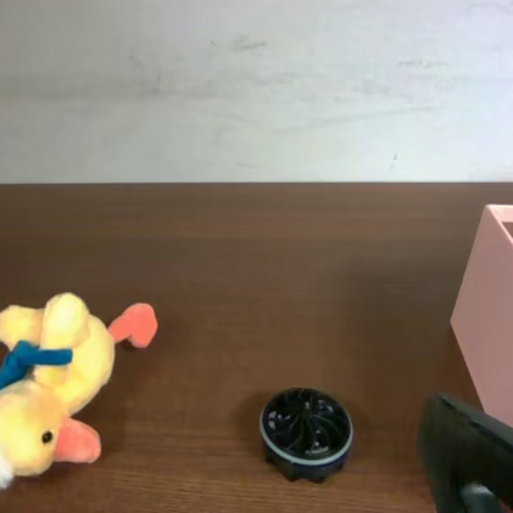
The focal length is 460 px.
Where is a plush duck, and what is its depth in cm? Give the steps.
Pixel: (57, 339)
Edges: (41, 471), (82, 301)
Apparent size = sqrt((82 - 41)^2 + (471 - 301)^2) = 175 px
Real size ≈ 9.6 cm
Distance from the camera = focal length * real size / apparent size = 460 * 9.6 / 175 = 25.2 cm
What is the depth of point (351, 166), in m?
0.594
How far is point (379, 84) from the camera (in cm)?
53.8
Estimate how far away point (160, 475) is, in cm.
26.7
